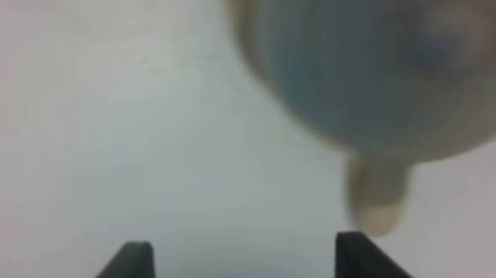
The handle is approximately 2.3cm in width.
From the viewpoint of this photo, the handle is 21.4cm away.
